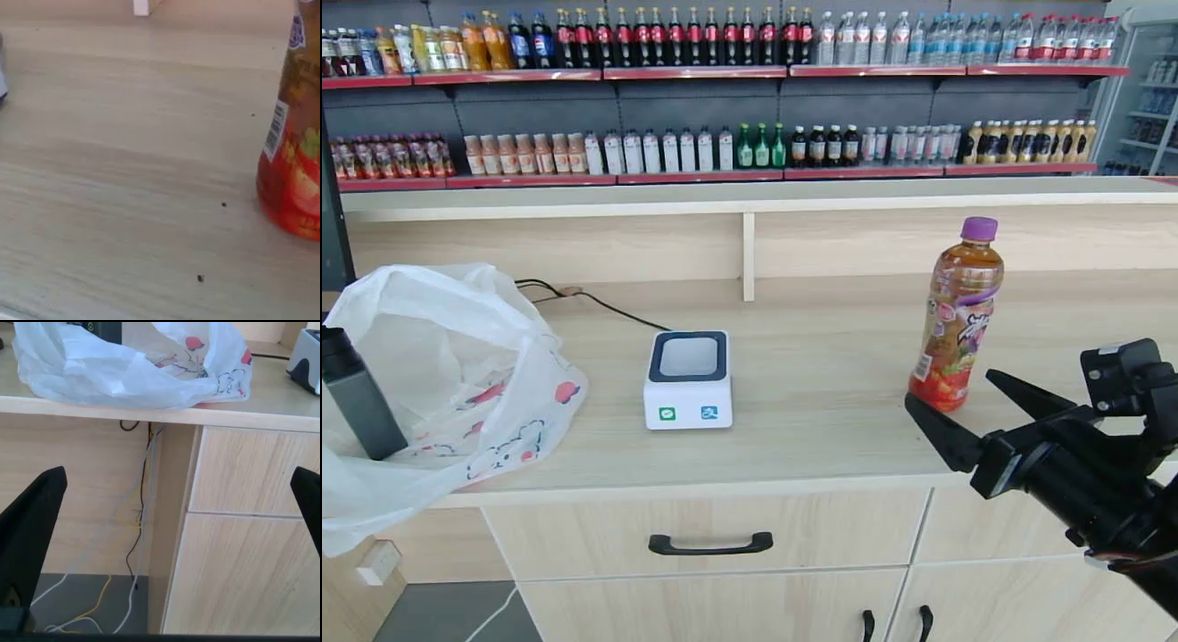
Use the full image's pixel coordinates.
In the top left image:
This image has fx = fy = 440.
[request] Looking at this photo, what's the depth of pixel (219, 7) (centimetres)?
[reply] Looks like 51.9 centimetres.
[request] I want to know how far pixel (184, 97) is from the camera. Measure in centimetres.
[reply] Pixel (184, 97) sits about 36.3 centimetres away.
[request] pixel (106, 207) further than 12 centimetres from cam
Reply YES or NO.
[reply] YES
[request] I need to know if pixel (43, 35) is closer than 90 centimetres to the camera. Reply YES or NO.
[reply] YES
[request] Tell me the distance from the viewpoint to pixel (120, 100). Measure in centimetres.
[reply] 36.5 centimetres, roughly.
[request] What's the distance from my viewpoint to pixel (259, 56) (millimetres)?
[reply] It's about 413 millimetres away.
